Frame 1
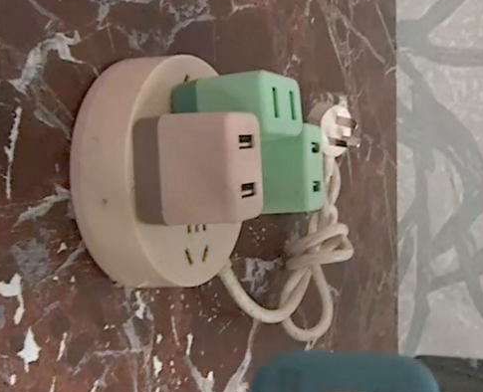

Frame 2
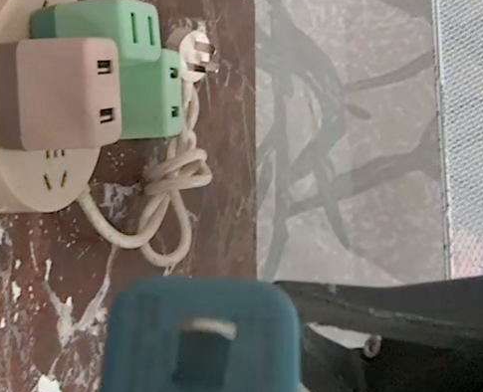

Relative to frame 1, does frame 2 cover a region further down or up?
down
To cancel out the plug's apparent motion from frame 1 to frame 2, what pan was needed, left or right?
left
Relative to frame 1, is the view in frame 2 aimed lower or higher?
lower
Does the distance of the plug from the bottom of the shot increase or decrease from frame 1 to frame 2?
increase
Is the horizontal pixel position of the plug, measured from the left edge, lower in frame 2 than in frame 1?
yes
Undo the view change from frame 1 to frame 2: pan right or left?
left
